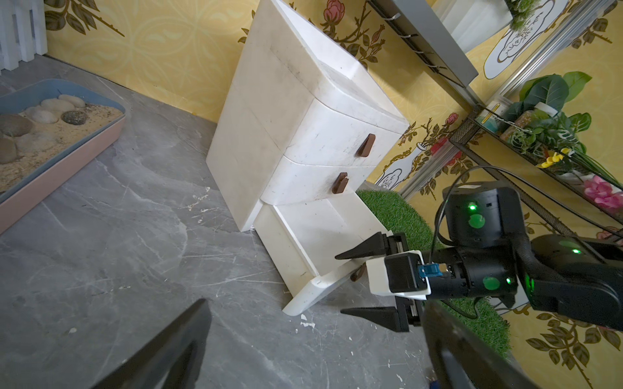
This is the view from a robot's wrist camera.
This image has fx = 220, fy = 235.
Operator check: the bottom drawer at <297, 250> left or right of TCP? Left, no doubt.
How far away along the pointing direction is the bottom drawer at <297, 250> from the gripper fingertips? Approximately 16.4 centimetres.
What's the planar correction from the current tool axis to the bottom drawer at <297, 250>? It's 2.2 centimetres to the left and 11.4 centimetres down in the gripper's frame.
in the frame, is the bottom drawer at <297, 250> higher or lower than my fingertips In the frame, the bottom drawer at <297, 250> appears higher than the fingertips.
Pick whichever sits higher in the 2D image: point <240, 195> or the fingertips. Point <240, 195> is higher in the 2D image.
